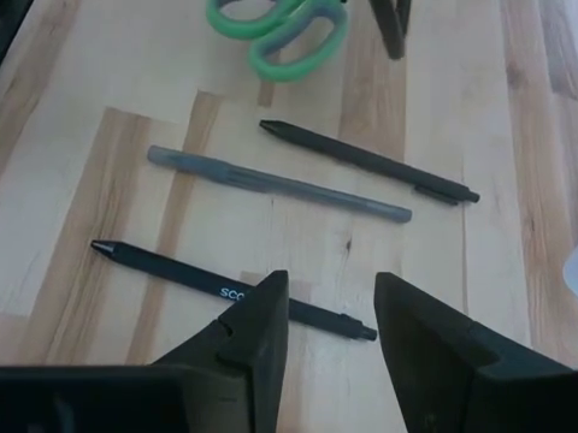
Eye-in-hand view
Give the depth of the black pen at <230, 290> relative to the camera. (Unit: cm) 18.7 centimeters.
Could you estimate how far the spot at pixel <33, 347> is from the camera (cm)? 16.6 centimeters.
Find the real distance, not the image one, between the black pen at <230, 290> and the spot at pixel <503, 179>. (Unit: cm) 20.2 centimeters.
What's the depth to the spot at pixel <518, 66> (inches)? 12.2 inches.
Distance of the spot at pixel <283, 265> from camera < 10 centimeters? No.
